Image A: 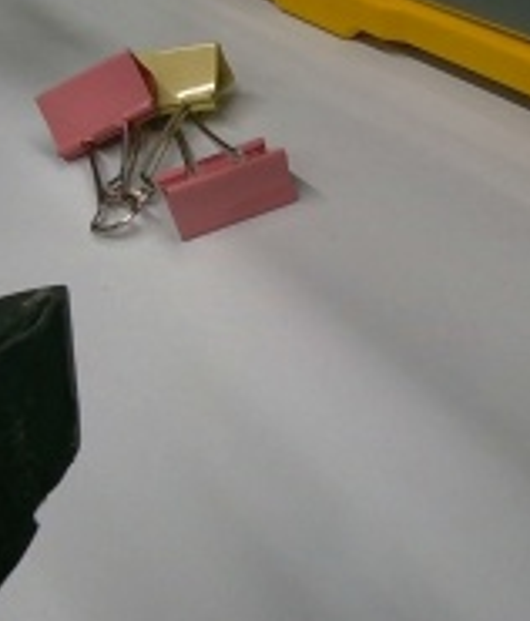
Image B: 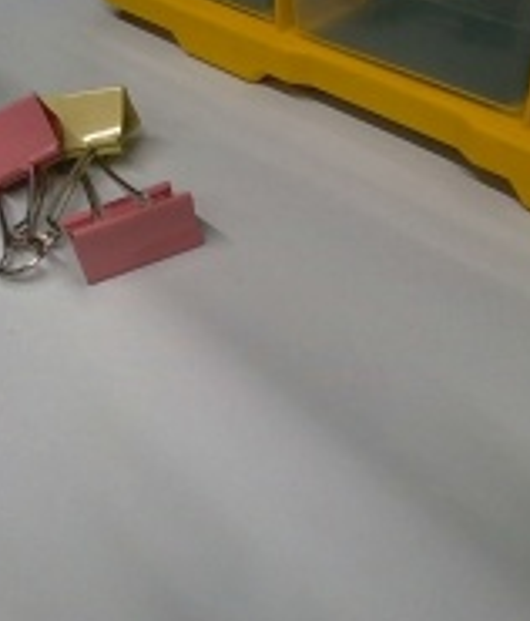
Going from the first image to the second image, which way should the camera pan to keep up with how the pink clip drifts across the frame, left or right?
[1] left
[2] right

1

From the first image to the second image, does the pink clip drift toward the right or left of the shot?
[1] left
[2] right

1

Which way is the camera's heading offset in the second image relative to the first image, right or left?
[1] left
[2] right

2

